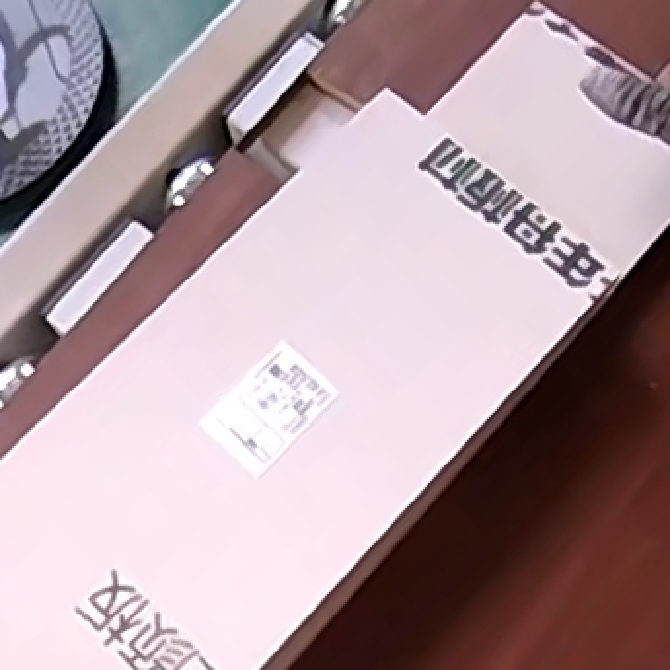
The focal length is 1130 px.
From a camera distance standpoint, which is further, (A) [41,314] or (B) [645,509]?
(A) [41,314]

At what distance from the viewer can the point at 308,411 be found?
1.840 ft

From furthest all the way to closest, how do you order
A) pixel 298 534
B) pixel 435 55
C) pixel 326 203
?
1. pixel 435 55
2. pixel 326 203
3. pixel 298 534

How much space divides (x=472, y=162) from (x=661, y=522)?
0.212 metres

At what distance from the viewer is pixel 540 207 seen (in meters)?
0.589

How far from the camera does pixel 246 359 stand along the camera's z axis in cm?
56.8

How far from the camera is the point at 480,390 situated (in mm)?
561

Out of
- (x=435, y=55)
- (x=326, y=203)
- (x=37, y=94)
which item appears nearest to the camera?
(x=326, y=203)

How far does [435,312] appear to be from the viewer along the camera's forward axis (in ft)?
1.890

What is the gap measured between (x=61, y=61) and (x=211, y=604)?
115.2 centimetres

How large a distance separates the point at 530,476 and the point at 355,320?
0.125 metres

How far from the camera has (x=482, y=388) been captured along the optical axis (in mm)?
562

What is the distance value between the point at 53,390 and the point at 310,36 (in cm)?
27.3

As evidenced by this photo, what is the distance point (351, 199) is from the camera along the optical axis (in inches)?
23.57

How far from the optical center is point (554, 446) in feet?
1.947

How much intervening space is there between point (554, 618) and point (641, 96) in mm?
273

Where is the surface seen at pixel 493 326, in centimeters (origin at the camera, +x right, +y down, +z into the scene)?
(8.0, -0.4, 57.1)

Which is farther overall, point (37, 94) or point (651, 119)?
point (37, 94)

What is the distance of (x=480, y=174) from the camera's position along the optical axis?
0.598m

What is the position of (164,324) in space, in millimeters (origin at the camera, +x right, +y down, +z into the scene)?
(-86, -5, 574)

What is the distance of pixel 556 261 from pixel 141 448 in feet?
0.755

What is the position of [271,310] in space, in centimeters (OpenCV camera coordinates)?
(-3.2, -1.2, 57.6)

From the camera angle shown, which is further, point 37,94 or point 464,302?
point 37,94
